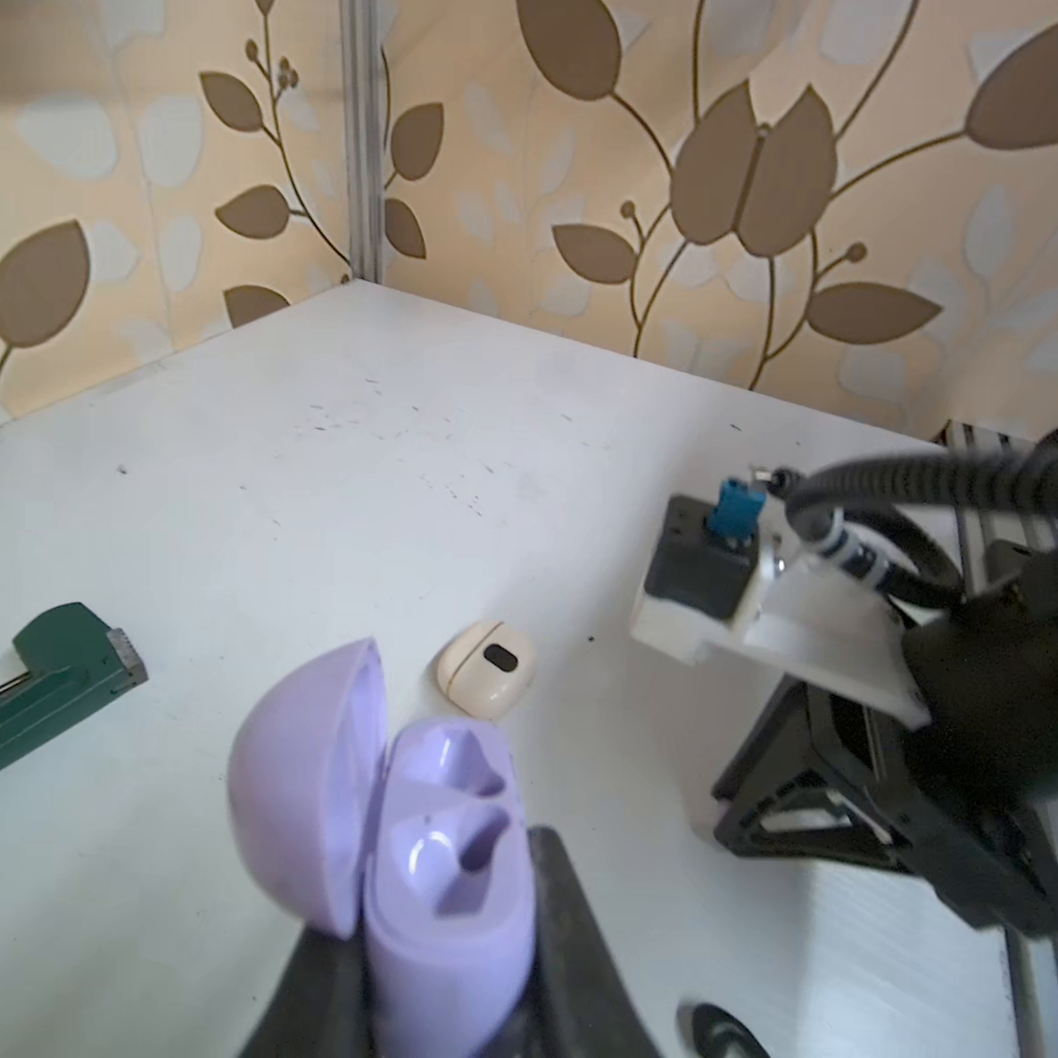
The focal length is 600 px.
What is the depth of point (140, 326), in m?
0.60
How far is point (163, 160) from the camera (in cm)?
56.8
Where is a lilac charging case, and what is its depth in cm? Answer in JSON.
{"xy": [391, 840], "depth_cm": 7.4}
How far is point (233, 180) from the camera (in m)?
0.64
